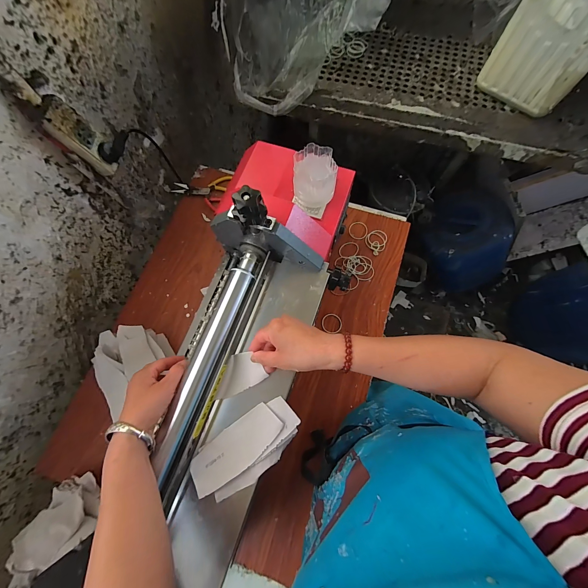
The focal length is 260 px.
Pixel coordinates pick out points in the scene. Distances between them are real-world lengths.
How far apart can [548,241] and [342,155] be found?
1.019 meters

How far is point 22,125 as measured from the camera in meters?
0.441

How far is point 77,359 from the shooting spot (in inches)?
26.93

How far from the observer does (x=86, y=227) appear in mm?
604

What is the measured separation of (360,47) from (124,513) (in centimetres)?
112.3

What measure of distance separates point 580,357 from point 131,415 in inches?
61.51

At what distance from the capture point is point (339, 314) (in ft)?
2.043

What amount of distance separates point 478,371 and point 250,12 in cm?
92.7

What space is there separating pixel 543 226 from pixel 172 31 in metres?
1.585

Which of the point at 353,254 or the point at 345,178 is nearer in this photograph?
the point at 345,178

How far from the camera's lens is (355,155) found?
4.292 feet

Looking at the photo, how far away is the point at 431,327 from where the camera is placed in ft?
4.281

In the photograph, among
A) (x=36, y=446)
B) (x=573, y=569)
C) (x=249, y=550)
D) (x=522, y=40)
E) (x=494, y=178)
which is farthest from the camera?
(x=494, y=178)

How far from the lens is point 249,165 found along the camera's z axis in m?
0.515

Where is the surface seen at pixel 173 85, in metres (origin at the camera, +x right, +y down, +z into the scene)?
(-0.333, -0.579, 0.729)

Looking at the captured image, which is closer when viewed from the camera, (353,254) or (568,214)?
(353,254)

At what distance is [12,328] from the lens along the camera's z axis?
51.3cm

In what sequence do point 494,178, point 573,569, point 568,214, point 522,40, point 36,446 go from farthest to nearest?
point 568,214 > point 494,178 > point 36,446 > point 522,40 > point 573,569

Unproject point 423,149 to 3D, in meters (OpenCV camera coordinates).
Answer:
(0.607, -0.674, 1.224)

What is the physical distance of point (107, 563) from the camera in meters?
0.243

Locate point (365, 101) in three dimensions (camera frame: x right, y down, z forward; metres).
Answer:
(0.190, -0.507, 0.691)

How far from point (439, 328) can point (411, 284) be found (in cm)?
26.0

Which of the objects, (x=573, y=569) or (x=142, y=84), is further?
(x=142, y=84)
